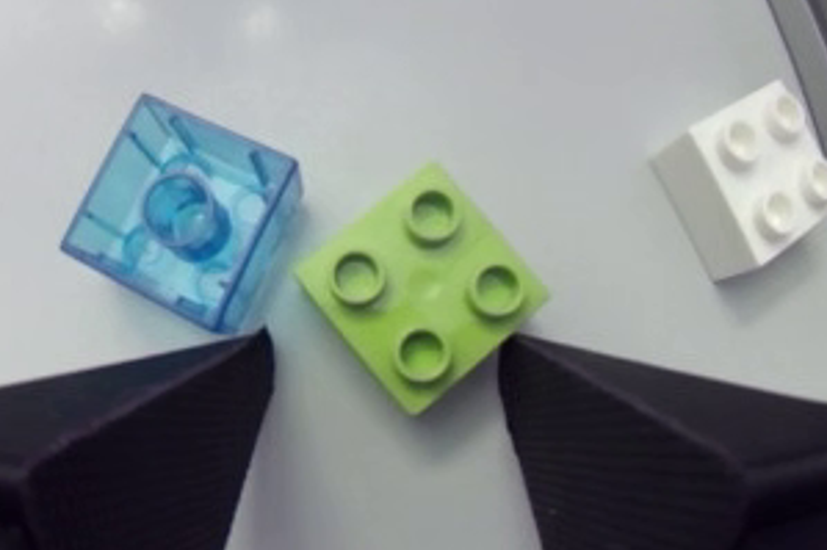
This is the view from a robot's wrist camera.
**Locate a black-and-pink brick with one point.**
Not in frame.

**Locate a lime brick with one point.**
(424, 288)

